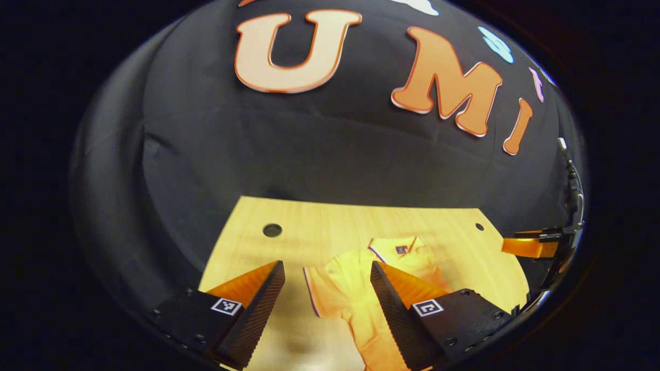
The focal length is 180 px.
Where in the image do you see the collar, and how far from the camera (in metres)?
(396,246), 0.434 metres

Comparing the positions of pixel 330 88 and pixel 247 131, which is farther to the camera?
pixel 247 131

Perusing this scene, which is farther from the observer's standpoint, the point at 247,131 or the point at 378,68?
the point at 247,131

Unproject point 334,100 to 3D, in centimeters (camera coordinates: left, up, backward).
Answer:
(-1.2, 23.0, -36.9)

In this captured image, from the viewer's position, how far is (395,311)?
74 millimetres

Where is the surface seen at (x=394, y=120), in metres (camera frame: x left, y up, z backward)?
(-0.164, 0.190, -0.396)

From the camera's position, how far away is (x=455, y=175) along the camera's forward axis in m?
0.50

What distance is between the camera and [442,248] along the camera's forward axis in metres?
0.44

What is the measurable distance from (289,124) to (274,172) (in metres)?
0.17

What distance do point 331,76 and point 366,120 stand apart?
0.15 meters

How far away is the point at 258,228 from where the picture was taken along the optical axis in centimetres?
45.4

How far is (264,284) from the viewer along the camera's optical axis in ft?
0.32

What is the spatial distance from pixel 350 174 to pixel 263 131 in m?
0.28

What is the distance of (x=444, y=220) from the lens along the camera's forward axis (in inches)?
21.83

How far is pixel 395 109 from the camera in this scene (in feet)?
1.23

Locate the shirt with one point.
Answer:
(360,310)

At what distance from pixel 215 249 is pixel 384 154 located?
0.55 meters

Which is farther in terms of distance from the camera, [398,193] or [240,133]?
[398,193]

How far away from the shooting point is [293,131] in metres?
0.42
